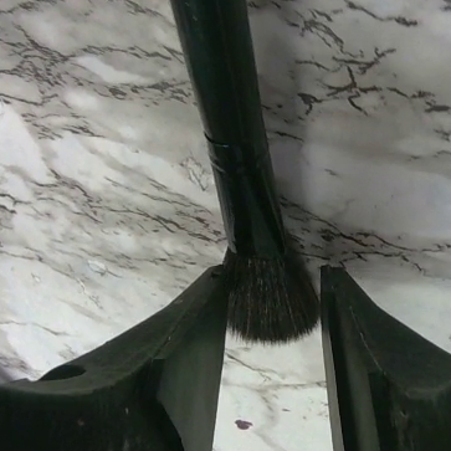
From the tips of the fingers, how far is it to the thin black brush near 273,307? It's 2 cm.
